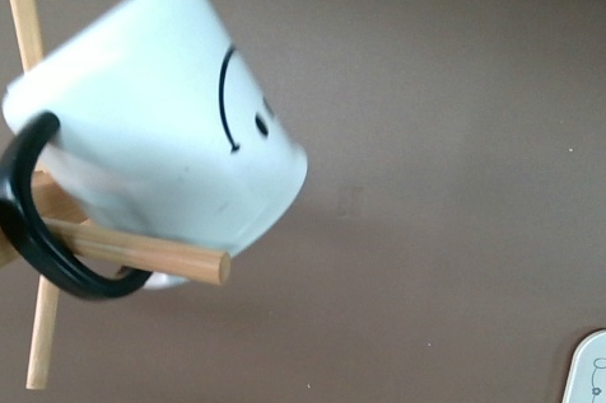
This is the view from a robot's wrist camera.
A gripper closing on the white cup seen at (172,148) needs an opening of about 73 mm.
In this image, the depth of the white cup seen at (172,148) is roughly 155 mm.
